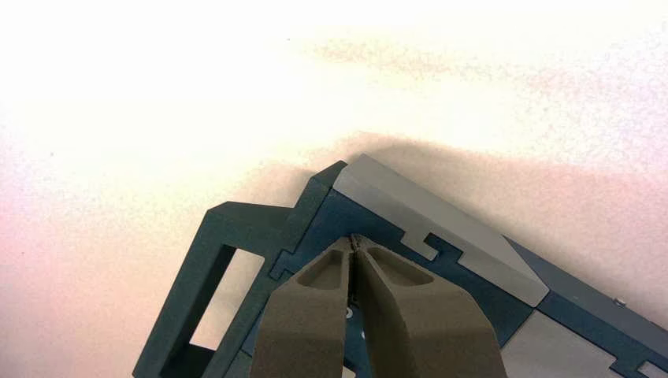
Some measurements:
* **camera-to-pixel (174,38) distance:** 25 centimeters
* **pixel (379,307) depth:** 10 centimeters
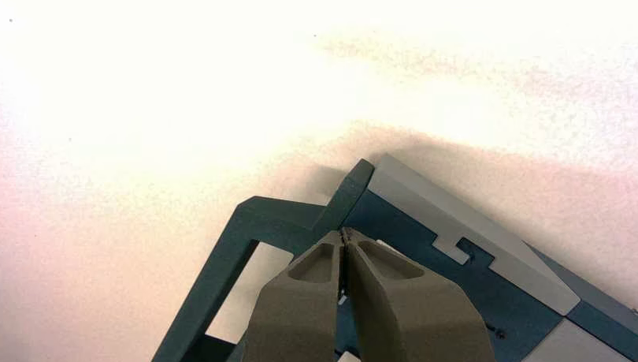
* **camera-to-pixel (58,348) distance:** 34 centimeters
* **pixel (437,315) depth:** 7 centimeters
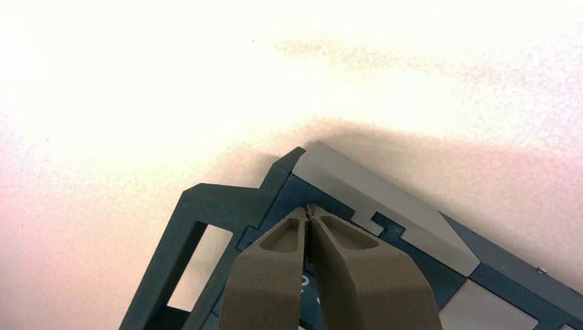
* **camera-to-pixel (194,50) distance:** 24 centimeters
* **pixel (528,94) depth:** 20 centimeters
